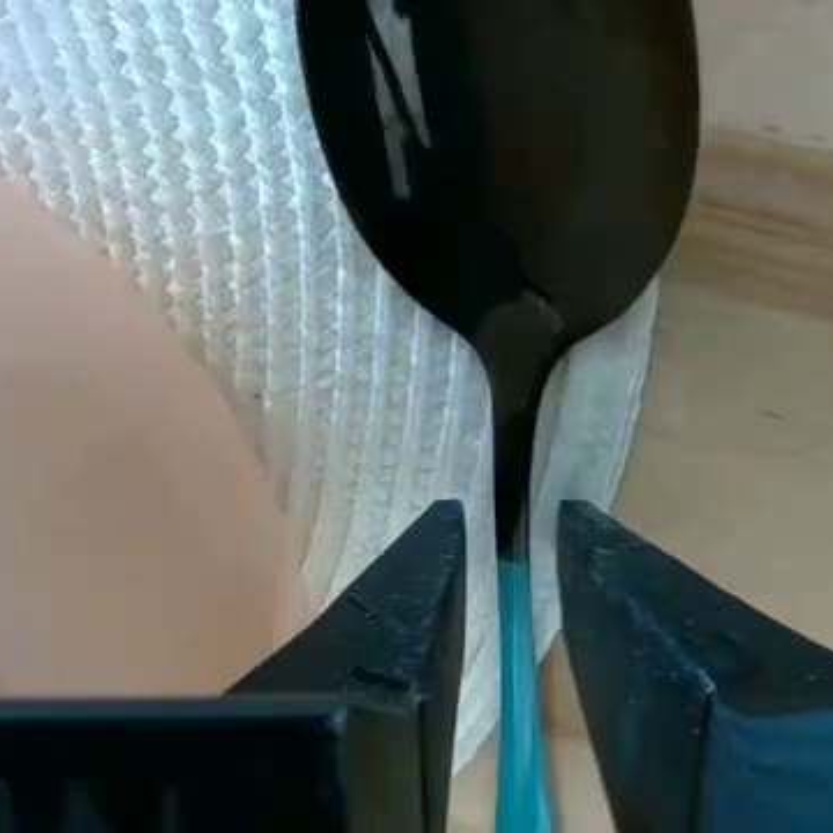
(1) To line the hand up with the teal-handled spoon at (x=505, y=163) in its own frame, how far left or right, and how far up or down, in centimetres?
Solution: 0.6 cm to the left and 5.2 cm up.
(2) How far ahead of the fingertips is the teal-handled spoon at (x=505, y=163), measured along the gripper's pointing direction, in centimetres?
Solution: 1.0 cm.
